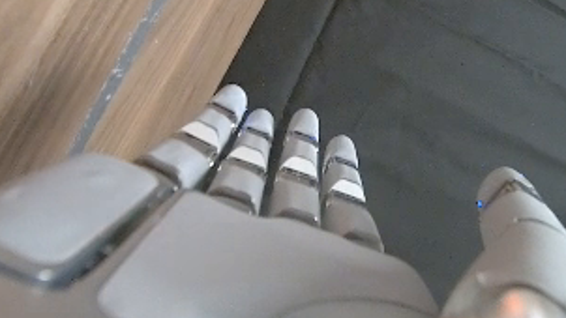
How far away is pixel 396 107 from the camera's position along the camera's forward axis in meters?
0.51

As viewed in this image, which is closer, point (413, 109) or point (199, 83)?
point (199, 83)

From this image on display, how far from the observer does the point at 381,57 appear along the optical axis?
51.1 cm

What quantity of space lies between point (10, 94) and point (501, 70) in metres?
0.51

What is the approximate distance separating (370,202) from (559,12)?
33.9cm

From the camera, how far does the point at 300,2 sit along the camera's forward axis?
1.681 ft

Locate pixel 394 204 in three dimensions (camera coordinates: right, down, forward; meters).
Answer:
(0.145, 0.053, 0.524)

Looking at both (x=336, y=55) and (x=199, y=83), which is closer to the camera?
(x=199, y=83)

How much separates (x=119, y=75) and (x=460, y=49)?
412 mm

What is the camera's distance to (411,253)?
528 mm

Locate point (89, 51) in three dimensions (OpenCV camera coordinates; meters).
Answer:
(-0.099, -0.053, 0.227)

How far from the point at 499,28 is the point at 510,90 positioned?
0.248 feet

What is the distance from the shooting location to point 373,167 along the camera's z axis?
521 millimetres

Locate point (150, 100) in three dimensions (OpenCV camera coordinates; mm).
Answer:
(-102, -44, 342)

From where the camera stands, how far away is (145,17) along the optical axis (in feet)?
0.86

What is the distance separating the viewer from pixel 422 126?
515 mm

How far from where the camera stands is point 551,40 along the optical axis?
0.50 metres

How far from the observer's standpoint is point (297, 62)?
0.52 metres

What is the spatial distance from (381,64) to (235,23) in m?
0.19

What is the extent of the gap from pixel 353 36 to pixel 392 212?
21.3cm
